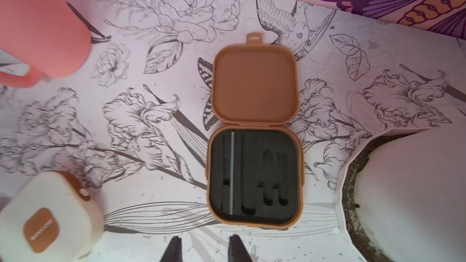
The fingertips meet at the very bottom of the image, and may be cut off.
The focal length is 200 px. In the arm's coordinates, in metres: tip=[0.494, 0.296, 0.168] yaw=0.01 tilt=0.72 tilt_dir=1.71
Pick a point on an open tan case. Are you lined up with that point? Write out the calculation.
Open tan case: pixel (255, 126)
Going straight down, the gripper lands at: (217, 215)
Offset right in the picture ≈ 0.047 m
Offset up in the picture ≈ 0.097 m
Picture right, in the arm's axes = (cos(yaw), sin(yaw)) = (cos(0.01), sin(0.01)) = (1.000, 0.010)
Picture up, in the arm's axes = (-sin(yaw), cos(yaw)) = (-0.010, 1.000)
Move = offset right × picture right + offset up × picture up = 0.047 × (1.000, 0.010) + 0.097 × (-0.010, 1.000) = (0.046, 0.097) m
New position = tip + move = (0.494, 0.296) + (0.046, 0.097) = (0.540, 0.393) m
Length of the move = √(0.046² + 0.097²) = 0.107 m
Lined up (within 0.02 m)? 0.107 ≥ 0.02, so no
